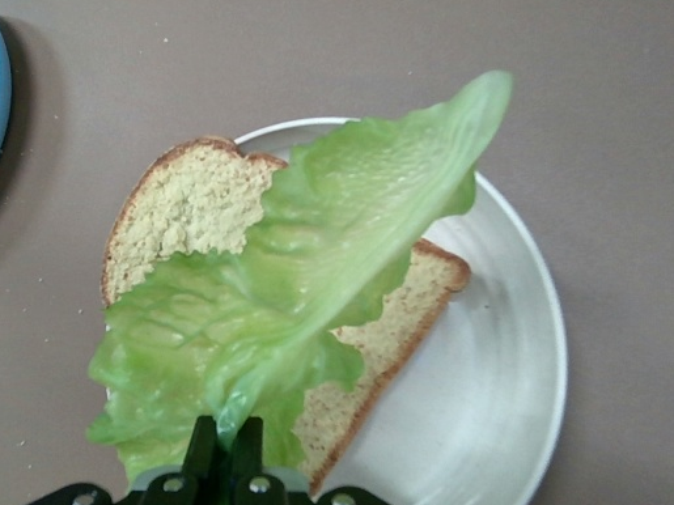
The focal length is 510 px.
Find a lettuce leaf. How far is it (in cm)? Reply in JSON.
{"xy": [223, 335], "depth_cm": 15.4}
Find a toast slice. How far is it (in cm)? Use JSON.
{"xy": [196, 200], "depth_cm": 22.6}
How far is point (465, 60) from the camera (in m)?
0.230
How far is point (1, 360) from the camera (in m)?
0.313
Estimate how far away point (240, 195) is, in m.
0.220
